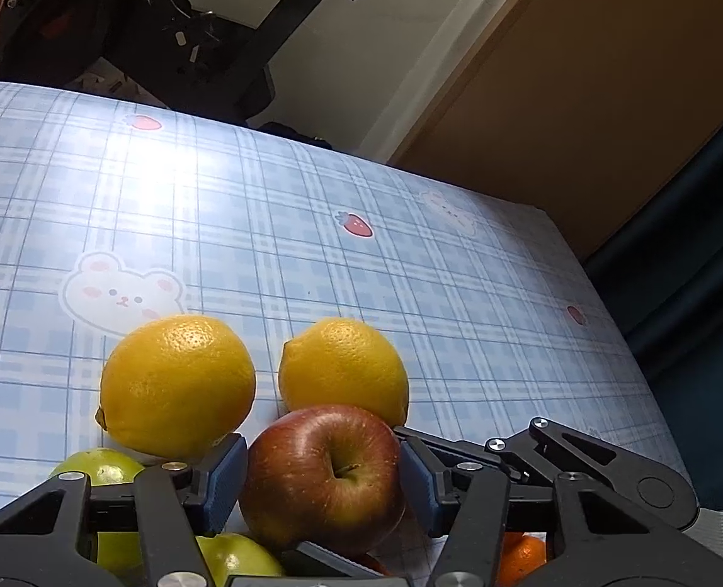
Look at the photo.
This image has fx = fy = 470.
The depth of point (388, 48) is 1037 mm.
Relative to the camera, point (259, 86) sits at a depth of 886 mm.
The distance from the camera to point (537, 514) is 90 mm.
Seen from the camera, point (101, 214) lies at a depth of 238 mm.
